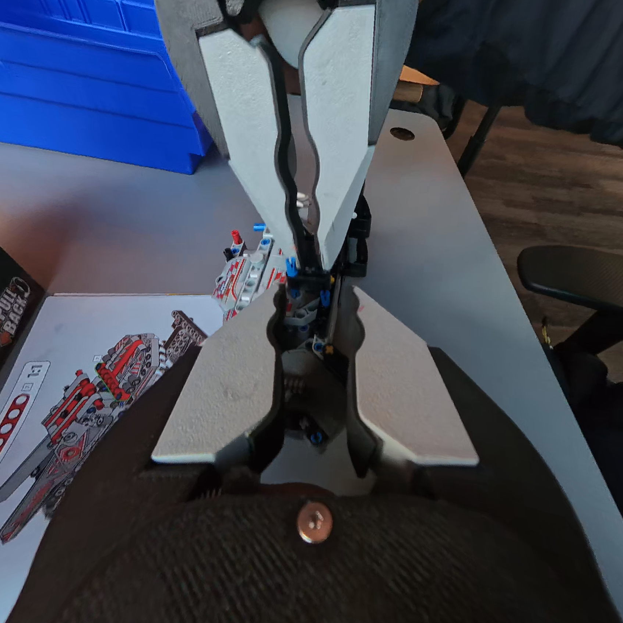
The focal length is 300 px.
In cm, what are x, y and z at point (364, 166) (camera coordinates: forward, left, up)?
(12.5, -2.2, 6.0)

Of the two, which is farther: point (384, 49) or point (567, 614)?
point (384, 49)

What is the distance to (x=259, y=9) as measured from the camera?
11.6 cm

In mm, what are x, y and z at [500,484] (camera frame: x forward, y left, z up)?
(58, -38, -34)

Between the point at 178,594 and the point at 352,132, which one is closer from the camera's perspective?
the point at 178,594

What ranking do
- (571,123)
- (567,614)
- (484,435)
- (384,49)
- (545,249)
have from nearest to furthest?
(567,614) < (484,435) < (384,49) < (571,123) < (545,249)

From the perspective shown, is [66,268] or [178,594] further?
[66,268]

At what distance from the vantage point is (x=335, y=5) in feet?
0.35

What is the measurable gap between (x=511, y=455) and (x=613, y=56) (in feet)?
0.90

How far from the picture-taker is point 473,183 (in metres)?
1.67

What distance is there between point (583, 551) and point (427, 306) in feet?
0.68

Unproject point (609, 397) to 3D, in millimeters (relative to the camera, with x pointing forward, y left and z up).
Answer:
(268, -276, -80)

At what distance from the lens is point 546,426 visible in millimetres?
197

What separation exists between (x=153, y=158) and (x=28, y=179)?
4.32 inches

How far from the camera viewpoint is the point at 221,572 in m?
0.04

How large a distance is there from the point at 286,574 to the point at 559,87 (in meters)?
0.30

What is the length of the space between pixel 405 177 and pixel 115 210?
1.006 feet

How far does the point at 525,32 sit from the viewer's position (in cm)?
17.9

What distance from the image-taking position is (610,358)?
1.09 meters

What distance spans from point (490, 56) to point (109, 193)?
0.32 meters

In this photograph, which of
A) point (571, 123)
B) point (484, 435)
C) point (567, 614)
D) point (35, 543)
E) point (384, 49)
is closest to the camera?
point (567, 614)

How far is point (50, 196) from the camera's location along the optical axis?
27.0cm

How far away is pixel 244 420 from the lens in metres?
0.07
